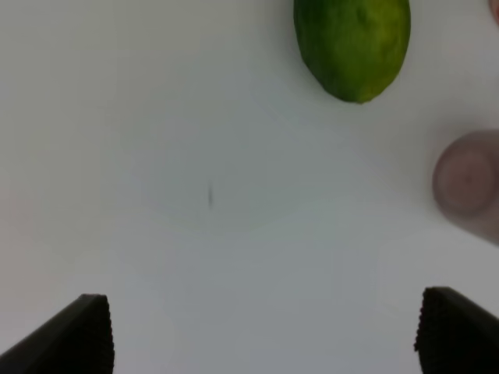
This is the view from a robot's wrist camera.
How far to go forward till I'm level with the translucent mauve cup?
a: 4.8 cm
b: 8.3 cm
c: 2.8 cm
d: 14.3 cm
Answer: d: 14.3 cm
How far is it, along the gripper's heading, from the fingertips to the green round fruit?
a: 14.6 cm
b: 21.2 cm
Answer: a: 14.6 cm
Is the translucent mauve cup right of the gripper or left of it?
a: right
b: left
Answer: a: right
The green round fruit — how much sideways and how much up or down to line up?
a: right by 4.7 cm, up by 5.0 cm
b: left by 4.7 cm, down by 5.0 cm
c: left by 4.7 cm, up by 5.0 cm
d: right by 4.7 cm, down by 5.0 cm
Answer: a: right by 4.7 cm, up by 5.0 cm
